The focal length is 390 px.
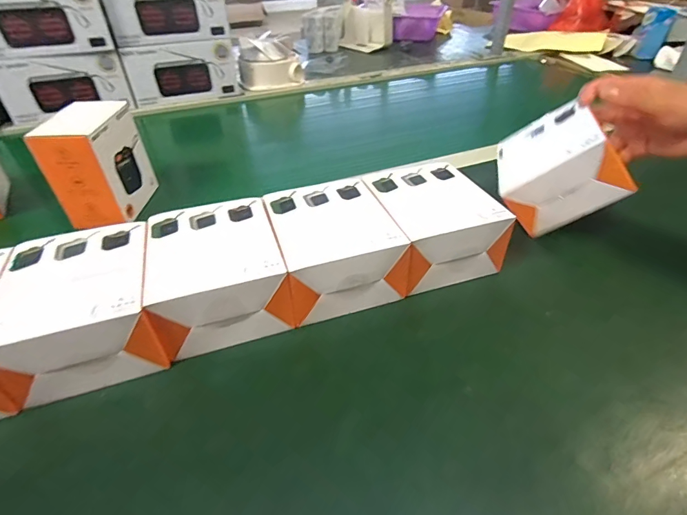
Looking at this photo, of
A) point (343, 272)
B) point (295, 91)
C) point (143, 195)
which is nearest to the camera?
point (343, 272)

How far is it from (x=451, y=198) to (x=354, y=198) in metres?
0.088

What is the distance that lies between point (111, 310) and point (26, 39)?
614 mm

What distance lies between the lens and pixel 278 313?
302 millimetres

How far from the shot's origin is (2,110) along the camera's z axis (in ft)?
2.095

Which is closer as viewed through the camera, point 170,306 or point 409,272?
point 170,306

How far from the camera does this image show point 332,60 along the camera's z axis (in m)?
0.923

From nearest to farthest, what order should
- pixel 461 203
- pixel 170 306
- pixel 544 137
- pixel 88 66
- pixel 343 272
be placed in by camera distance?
1. pixel 170 306
2. pixel 343 272
3. pixel 461 203
4. pixel 544 137
5. pixel 88 66

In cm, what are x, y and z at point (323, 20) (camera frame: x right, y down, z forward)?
(-5.0, -59.6, 97.4)

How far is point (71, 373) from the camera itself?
0.862ft

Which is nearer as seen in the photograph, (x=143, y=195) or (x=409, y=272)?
(x=409, y=272)

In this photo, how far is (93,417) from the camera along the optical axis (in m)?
0.263

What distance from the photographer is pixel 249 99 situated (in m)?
0.784

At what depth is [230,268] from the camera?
28.1cm

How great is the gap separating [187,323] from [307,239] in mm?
108

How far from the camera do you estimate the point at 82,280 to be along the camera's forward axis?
0.273 m

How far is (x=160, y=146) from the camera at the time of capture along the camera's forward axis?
2.545 feet

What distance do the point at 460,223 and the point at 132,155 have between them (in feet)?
1.254

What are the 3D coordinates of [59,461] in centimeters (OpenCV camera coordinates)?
(-17.5, 12.6, 23.9)

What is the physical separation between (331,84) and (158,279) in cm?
68.9

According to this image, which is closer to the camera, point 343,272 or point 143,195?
point 343,272

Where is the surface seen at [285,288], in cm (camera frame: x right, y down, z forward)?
(-4.4, 2.3, 28.9)

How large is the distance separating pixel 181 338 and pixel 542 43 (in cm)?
115.6
